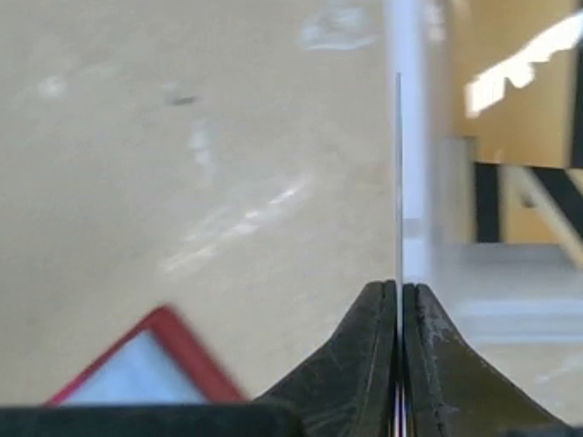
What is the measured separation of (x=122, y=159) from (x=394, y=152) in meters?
0.128

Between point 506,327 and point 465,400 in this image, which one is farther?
point 506,327

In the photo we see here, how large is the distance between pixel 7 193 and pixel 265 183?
131 millimetres

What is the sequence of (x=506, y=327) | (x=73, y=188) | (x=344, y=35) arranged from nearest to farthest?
(x=506, y=327), (x=344, y=35), (x=73, y=188)

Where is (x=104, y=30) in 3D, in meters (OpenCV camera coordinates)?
(-0.084, -0.086, 0.351)

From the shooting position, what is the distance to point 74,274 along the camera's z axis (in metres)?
0.378

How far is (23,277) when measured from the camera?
388 mm

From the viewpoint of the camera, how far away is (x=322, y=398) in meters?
0.087

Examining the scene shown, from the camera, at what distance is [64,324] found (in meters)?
0.385

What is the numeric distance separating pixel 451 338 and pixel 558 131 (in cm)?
19.3

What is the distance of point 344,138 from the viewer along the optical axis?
0.323m

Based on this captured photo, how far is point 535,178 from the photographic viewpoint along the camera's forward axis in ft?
0.935

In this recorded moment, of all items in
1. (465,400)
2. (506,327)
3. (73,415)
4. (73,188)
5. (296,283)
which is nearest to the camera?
(73,415)

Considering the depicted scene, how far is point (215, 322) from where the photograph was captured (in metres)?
0.359

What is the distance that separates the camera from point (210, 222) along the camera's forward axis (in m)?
0.351

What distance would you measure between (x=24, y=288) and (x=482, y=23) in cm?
25.3

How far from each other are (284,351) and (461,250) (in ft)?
0.331

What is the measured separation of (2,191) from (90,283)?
61 mm

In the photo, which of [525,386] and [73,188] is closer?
[525,386]

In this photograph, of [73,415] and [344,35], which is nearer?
[73,415]

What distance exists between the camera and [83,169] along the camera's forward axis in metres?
0.367

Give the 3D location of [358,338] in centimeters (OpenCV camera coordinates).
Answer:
(1.0, 1.7, 11.0)

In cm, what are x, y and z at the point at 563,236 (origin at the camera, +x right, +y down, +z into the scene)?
(10.8, 0.7, 28.5)
